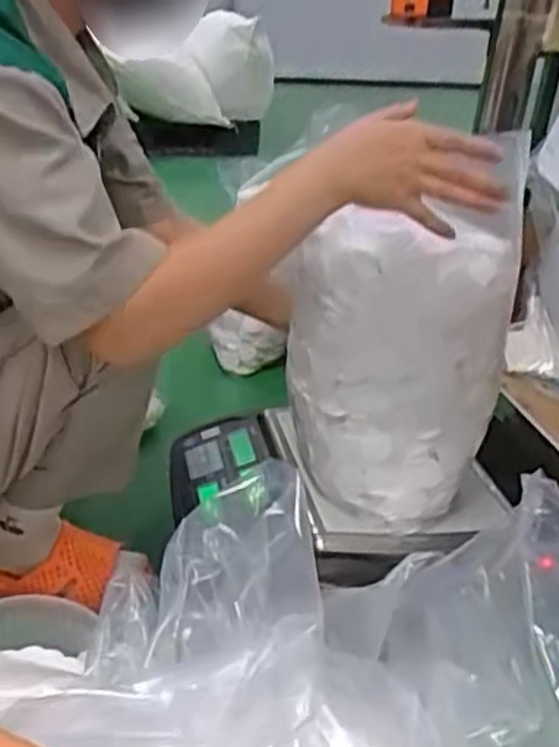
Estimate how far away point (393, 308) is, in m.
0.797
